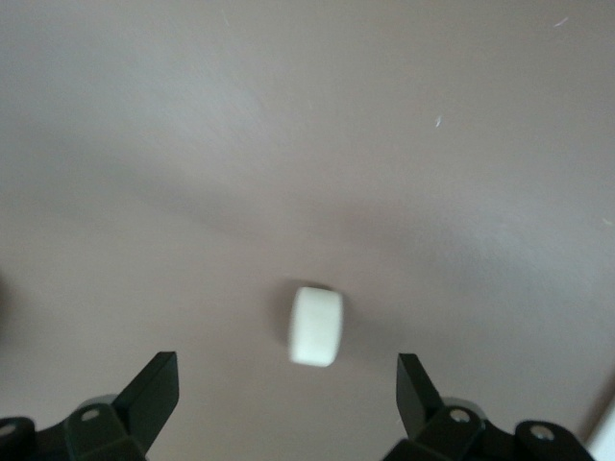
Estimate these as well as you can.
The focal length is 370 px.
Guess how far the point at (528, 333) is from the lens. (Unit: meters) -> Roughly 0.326 m.
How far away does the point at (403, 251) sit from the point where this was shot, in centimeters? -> Roughly 31.5 cm.
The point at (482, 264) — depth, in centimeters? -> Roughly 31.6 cm.
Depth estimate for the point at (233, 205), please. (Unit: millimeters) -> Roughly 310 mm.
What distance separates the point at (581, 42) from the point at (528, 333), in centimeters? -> Roughly 23.9 cm.
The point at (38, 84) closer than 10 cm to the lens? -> No.
